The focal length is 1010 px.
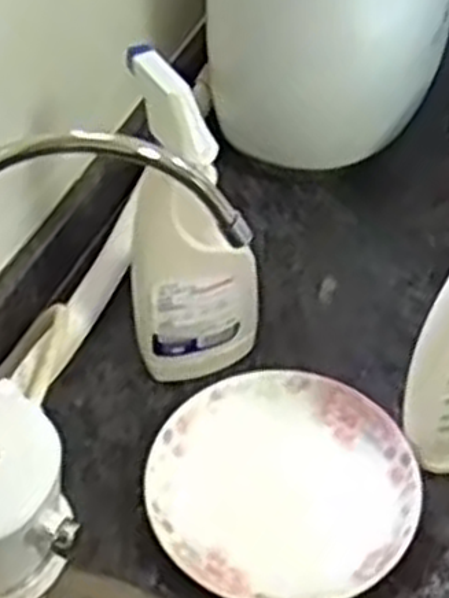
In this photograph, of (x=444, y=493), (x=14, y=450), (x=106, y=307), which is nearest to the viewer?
(x=14, y=450)

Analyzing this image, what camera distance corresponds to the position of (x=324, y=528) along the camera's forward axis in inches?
26.03

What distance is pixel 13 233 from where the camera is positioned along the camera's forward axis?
0.757 metres

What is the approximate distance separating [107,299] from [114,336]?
3.0cm

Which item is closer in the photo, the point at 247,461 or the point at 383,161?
the point at 247,461

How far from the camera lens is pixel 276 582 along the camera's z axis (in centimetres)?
63.5

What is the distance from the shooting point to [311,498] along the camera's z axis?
0.676 m

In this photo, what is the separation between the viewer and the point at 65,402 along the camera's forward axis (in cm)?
73.5

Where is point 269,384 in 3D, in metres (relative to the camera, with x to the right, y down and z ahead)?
(0.032, 0.060, 0.720)

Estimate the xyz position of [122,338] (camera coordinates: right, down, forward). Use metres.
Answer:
(-0.077, 0.029, 0.768)

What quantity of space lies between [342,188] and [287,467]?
0.951 feet

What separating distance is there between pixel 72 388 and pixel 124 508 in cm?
10.8

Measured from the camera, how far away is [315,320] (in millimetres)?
794

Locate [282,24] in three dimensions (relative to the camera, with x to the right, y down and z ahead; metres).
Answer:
(0.047, -0.222, 0.801)

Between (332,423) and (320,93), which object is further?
(320,93)

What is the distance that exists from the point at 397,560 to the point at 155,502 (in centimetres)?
15.5

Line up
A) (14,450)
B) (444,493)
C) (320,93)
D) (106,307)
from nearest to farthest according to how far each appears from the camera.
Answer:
1. (14,450)
2. (444,493)
3. (106,307)
4. (320,93)

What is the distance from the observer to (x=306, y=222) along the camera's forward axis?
2.780ft

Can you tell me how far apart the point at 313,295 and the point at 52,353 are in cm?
22.5

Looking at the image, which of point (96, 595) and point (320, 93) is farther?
point (320, 93)

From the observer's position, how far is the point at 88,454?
709 millimetres

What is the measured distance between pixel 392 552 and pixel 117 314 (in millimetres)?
274

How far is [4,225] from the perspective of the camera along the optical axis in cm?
74.7
